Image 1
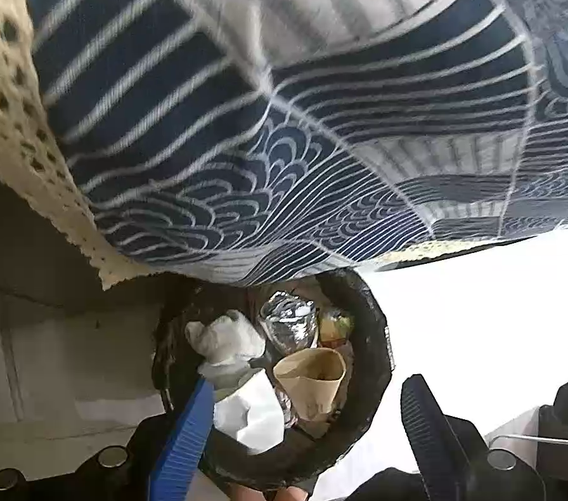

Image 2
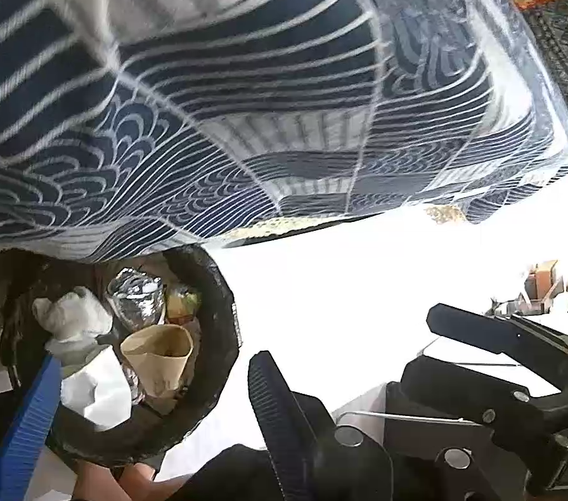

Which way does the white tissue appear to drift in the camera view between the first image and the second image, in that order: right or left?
left
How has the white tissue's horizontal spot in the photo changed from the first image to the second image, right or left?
left
